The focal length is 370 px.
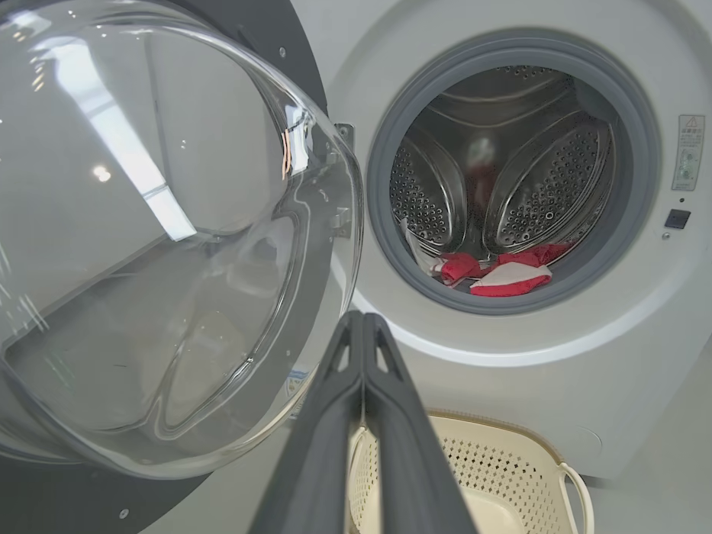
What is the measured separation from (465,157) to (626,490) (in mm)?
661

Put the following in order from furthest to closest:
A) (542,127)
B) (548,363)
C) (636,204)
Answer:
(542,127) > (548,363) > (636,204)

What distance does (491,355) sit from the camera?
521mm

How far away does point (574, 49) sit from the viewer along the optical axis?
1.188 ft

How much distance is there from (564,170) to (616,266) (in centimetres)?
33.3

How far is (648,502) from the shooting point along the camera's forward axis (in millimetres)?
569

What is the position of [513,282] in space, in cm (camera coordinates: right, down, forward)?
(21.5, 2.2, 49.8)

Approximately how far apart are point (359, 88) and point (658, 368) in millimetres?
517

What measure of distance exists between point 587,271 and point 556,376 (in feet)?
0.508

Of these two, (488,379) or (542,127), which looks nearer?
(488,379)

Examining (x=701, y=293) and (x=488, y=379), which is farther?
(x=488, y=379)

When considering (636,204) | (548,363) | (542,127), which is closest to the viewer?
(636,204)

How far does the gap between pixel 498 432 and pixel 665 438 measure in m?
0.460

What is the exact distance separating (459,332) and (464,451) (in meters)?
0.192

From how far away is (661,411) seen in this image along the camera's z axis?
491 millimetres

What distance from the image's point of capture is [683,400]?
796 millimetres

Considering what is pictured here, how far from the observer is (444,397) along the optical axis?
55.4cm

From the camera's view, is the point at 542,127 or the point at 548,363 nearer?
the point at 548,363

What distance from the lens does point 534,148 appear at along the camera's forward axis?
70.4cm

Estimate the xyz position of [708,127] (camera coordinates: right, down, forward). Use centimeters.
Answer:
(35.6, -14.2, 35.9)

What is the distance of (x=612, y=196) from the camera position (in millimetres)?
425

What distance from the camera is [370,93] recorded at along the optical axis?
43.0cm

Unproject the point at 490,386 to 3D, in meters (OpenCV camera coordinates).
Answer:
(0.196, 0.174, 0.528)
